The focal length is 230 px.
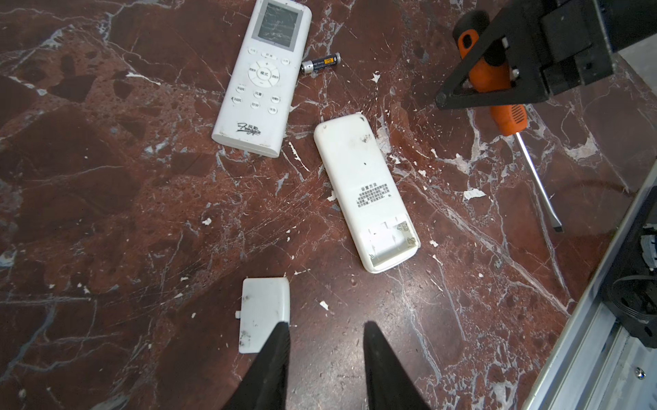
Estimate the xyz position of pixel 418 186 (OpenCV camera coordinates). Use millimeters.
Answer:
(92, -17, 234)

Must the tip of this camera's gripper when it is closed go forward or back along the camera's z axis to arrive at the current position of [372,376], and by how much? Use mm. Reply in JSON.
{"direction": "back", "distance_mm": 17}

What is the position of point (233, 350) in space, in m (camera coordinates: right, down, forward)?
(-0.069, 0.100, 0.168)

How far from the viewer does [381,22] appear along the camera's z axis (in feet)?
0.905

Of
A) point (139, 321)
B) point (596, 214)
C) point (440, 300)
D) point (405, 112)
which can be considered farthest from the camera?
point (596, 214)

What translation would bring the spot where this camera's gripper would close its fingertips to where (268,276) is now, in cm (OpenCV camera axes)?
(-4.7, 0.4, 9.1)

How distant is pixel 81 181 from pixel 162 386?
15.2cm

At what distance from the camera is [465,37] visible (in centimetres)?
19.6

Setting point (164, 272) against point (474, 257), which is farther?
point (474, 257)

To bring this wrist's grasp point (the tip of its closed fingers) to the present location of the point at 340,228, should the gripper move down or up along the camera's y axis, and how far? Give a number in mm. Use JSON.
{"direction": "up", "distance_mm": 30}

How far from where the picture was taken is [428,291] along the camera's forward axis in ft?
0.690

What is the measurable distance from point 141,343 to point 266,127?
173mm

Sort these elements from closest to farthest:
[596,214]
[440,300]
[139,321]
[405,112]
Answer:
[139,321] → [440,300] → [405,112] → [596,214]

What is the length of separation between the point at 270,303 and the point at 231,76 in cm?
19.5

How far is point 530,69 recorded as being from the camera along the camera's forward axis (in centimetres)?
15.7

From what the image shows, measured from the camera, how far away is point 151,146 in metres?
0.189

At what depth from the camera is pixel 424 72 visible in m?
0.272

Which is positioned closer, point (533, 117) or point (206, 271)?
point (206, 271)

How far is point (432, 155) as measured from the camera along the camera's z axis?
0.247 metres

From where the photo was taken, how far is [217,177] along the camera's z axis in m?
0.194

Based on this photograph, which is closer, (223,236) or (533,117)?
(223,236)

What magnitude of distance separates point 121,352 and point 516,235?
0.358 meters

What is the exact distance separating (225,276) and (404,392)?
0.507 ft

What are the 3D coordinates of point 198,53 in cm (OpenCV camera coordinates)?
(-12.1, -13.3, 21.7)

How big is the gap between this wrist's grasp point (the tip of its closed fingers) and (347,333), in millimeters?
106

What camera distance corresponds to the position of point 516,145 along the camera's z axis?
276 mm

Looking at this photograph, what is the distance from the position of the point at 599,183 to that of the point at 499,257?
194 millimetres
